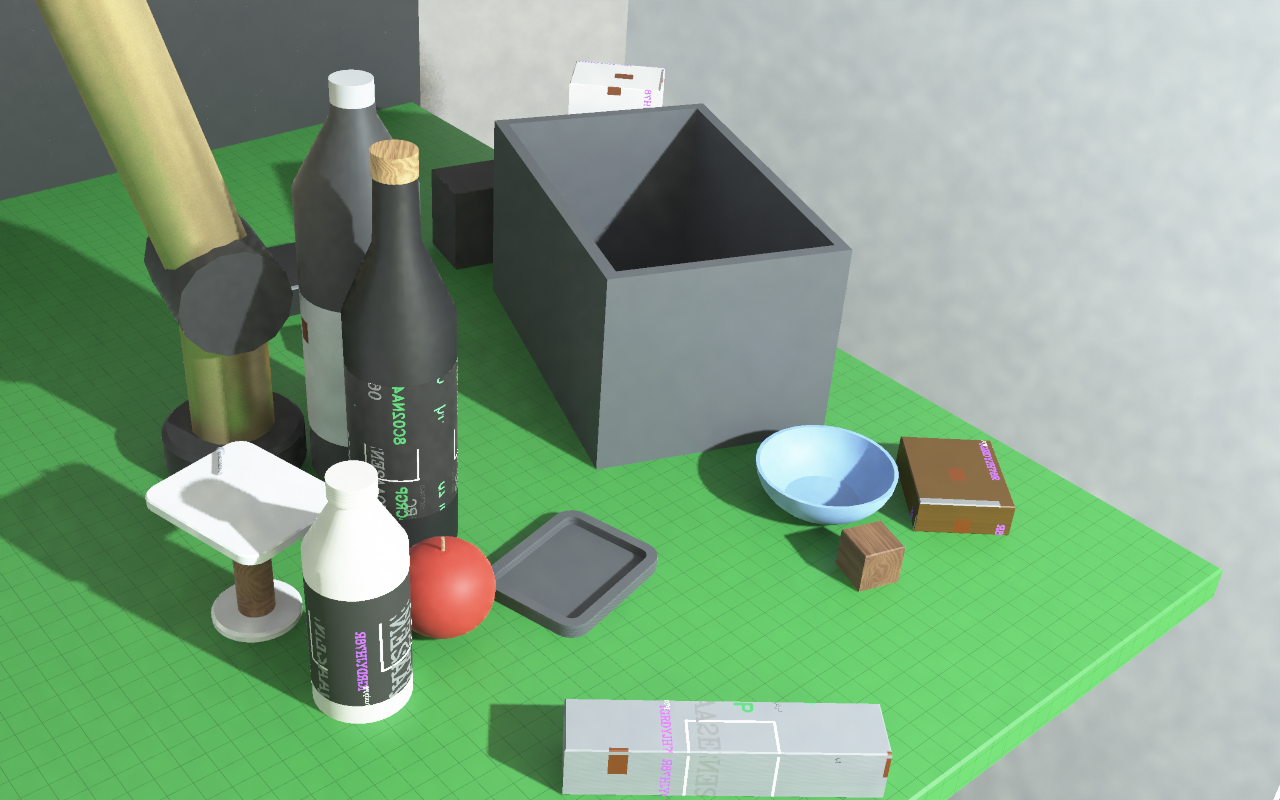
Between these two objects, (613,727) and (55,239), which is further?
(55,239)

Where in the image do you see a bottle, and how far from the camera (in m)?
[403, 357], 0.938 m

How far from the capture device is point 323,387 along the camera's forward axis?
105.7 centimetres

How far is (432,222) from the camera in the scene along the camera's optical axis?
1.43 metres

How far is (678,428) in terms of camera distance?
1.15 meters

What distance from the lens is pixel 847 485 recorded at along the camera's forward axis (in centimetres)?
113.9

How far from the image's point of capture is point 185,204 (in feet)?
3.16

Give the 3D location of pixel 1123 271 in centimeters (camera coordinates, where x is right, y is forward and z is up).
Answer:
(49.5, 148.5, 13.2)

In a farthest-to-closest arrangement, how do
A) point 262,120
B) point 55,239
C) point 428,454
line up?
point 262,120 → point 55,239 → point 428,454

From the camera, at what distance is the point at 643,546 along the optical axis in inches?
41.30

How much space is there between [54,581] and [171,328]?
34.1cm

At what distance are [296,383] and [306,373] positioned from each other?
0.497ft

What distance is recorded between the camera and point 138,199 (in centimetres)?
96.1

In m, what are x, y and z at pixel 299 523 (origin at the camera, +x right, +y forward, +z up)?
(-0.212, 0.904, -0.077)

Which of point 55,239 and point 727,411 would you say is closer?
point 727,411

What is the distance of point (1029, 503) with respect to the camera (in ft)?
3.74

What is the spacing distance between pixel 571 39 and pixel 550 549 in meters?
2.89

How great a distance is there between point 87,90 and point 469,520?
1.302 feet
